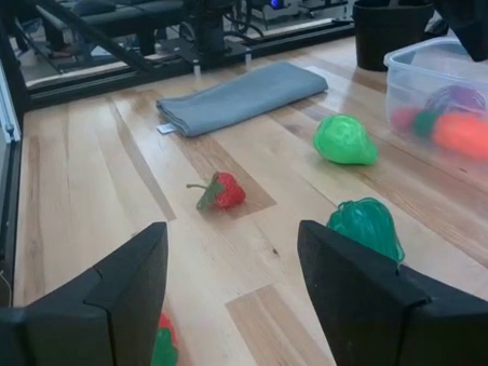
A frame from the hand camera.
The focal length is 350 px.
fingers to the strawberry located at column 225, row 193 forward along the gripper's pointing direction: 0.19 meters
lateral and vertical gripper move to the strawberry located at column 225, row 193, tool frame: right by 0.01 meters and down by 0.07 meters
